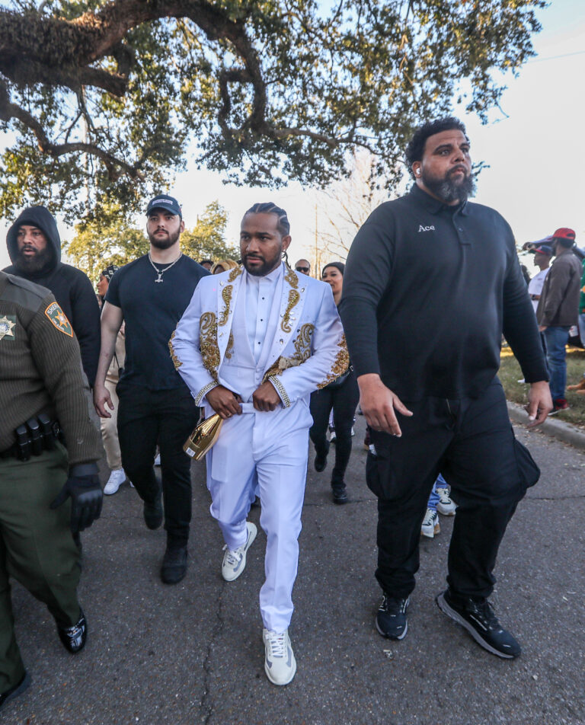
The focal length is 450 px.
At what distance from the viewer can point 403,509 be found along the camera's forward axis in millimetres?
2188

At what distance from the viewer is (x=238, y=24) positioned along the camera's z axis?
949cm

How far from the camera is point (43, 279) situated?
10.2 ft

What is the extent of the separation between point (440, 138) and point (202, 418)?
185 cm

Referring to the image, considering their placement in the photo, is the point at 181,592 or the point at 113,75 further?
the point at 113,75

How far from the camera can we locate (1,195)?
37.7 feet

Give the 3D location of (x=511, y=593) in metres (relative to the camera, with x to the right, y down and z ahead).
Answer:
(1.24, 1.31, 2.57)

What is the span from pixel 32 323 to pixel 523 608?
283cm

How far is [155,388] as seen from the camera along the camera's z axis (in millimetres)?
2846

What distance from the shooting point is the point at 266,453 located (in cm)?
223

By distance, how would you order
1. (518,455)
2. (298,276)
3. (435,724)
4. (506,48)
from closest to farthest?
(435,724)
(518,455)
(298,276)
(506,48)

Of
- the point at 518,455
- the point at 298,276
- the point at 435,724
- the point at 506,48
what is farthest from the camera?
the point at 506,48

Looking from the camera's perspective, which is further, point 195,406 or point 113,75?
point 113,75

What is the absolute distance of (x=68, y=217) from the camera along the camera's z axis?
12.9 metres

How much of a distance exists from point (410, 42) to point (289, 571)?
37.8 ft

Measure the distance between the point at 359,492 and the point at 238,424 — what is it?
2.12 meters

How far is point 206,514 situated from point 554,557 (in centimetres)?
250

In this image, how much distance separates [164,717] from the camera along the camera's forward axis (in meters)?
1.81

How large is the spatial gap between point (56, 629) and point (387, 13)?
11.9 m

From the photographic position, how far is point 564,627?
2291 millimetres

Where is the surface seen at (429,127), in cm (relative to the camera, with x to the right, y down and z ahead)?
(67, -115, 221)

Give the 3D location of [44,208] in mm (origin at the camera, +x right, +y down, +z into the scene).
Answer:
(-1705, -1061, 3117)

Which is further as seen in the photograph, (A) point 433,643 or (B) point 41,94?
(B) point 41,94
